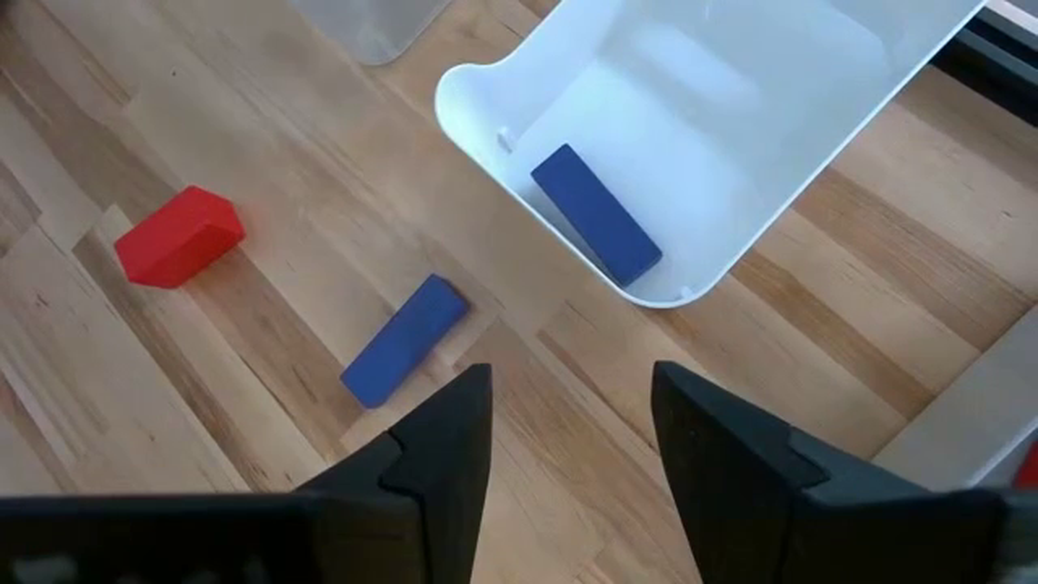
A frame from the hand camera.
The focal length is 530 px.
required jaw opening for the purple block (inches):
1.0
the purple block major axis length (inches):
3.0
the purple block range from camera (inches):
10.2
